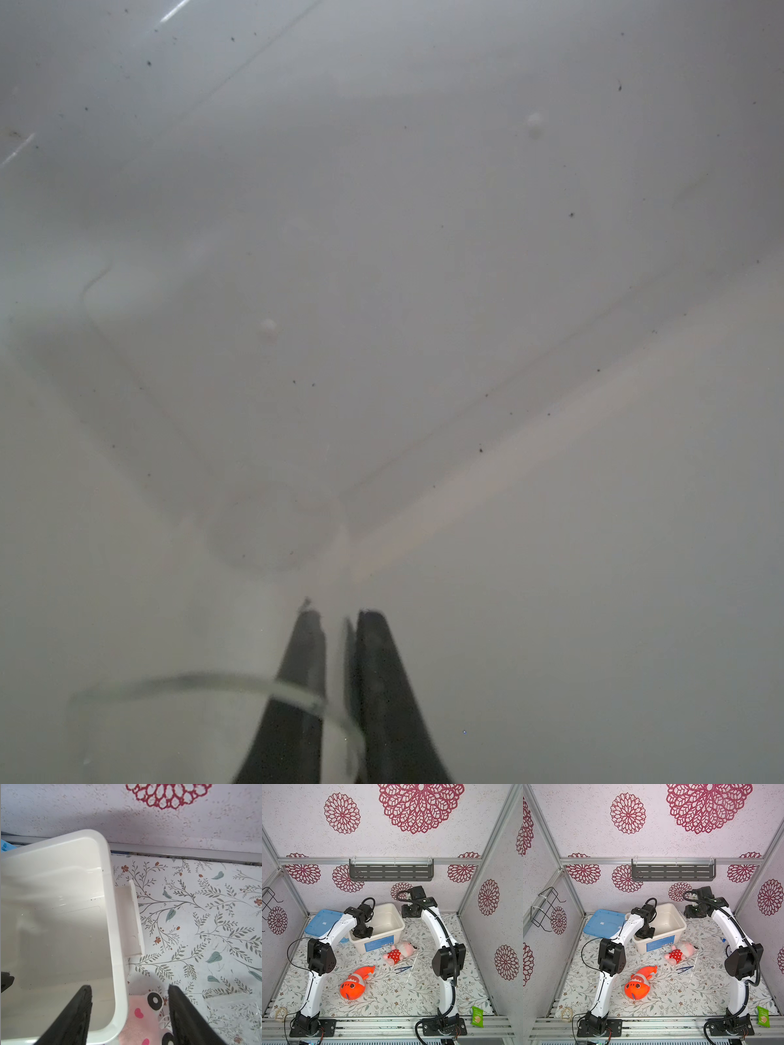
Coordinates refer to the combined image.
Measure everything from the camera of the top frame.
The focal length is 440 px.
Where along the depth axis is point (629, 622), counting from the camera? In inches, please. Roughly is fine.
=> 9 inches
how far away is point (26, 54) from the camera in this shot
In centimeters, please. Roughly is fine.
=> 12 centimeters
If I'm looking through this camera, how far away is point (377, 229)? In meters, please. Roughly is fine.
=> 0.16 meters
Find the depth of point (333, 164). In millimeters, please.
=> 149 millimeters
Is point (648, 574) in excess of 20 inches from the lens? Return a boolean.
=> False
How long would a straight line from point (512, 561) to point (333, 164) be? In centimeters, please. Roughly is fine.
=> 17 centimeters
